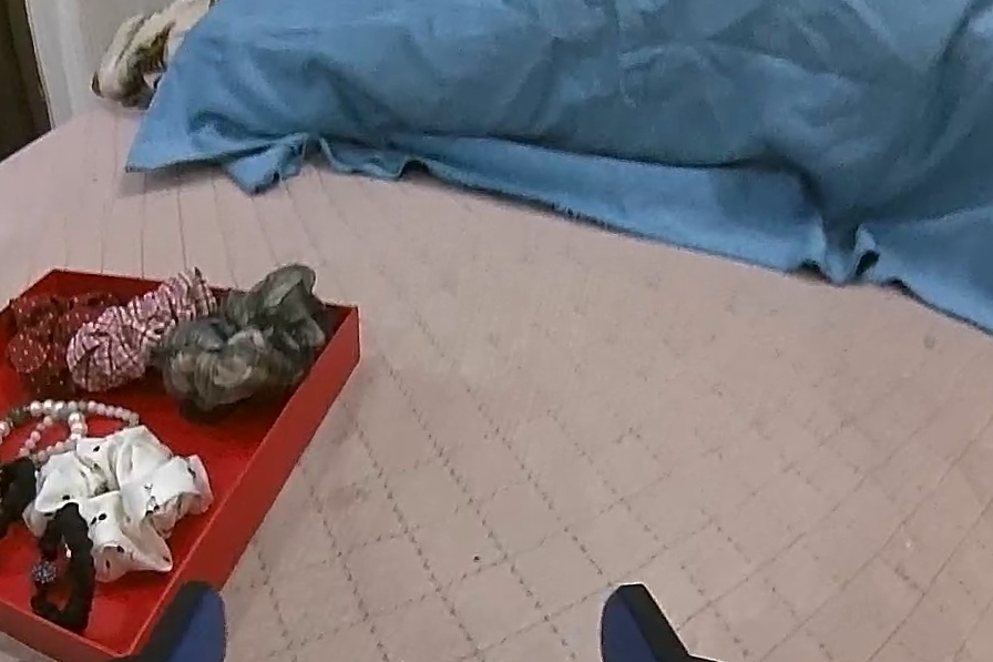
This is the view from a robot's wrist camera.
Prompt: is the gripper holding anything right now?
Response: no, nothing between its fingers

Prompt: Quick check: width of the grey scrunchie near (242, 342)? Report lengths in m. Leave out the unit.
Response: 0.096

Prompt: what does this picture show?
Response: a red tray of scrunchies and beaded bracelets sits on a pale pink quilted surface, with a blue cloth behind it.

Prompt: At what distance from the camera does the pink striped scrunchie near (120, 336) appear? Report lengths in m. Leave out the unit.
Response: 0.341

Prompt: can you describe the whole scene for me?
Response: a pale pink quilted cover fills most of the view, with a rumpled blue cloth across the back. on the left there's a red tray with several fabric scrunchies, some beaded bracelets and a dark hair tie. two dark gripper fingertips poke in at the bottom edge.

